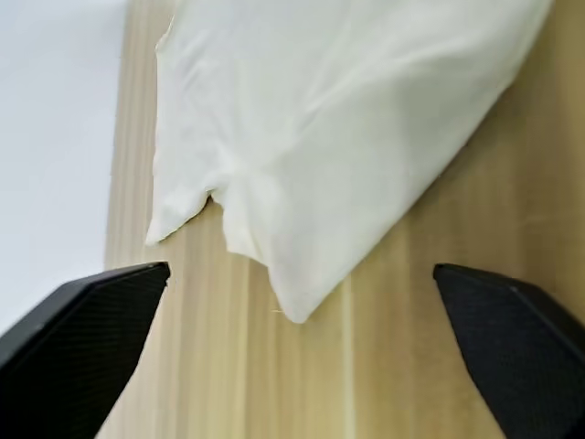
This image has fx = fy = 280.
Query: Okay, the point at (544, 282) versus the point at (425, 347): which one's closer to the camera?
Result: The point at (544, 282).
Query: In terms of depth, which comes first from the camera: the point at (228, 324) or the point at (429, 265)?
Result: The point at (429, 265).
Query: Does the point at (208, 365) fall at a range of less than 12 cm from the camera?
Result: No.
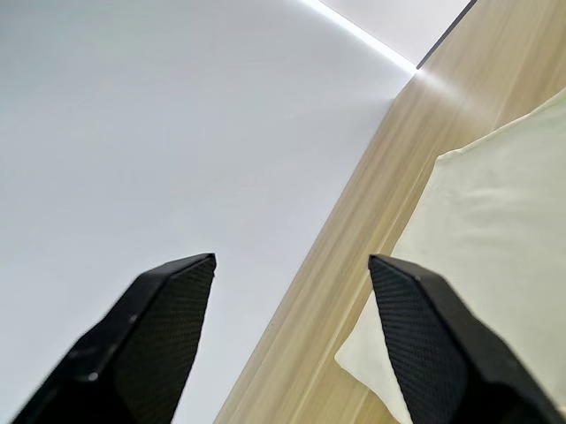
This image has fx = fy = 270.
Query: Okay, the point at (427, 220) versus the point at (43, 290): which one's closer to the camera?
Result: The point at (427, 220).
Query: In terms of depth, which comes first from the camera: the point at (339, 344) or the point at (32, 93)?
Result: The point at (339, 344).
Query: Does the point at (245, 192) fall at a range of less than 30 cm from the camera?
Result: No.
